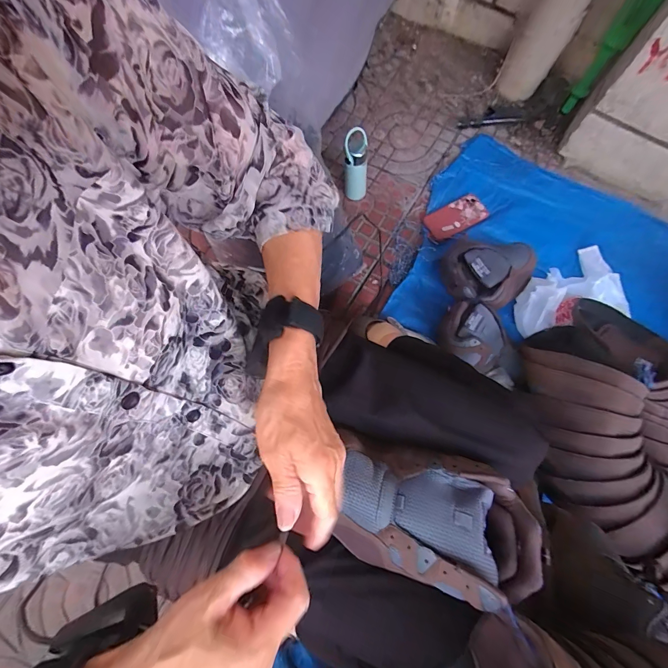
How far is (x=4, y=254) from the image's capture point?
14.7 cm

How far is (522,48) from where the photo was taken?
3.099 ft

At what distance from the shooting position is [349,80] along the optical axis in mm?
951

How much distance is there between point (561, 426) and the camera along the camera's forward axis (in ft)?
1.914

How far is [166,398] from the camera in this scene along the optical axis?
0.887 ft

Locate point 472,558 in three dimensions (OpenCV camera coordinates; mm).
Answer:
(115, 188, 280)

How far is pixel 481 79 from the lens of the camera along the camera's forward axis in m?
1.071

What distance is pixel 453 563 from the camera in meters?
0.276

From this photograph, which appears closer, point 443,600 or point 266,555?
point 266,555

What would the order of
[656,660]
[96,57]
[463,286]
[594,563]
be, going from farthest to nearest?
1. [463,286]
2. [594,563]
3. [656,660]
4. [96,57]

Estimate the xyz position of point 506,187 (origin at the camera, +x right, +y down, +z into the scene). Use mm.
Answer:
(476, -405, 931)

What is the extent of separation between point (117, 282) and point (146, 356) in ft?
0.180

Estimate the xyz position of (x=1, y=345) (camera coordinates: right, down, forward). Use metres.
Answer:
(-0.150, 0.005, 0.152)

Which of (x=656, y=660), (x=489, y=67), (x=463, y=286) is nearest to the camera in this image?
(x=656, y=660)

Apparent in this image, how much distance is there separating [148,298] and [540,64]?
1225mm

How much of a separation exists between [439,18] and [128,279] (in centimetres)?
152.7

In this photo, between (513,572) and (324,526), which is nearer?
(324,526)

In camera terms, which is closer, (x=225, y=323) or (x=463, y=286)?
(x=225, y=323)

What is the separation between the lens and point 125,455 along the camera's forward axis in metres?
0.246

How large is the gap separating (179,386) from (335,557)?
0.710 ft

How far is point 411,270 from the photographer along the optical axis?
0.811 metres

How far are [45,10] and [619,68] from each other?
3.768 feet

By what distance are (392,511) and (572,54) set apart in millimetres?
1309
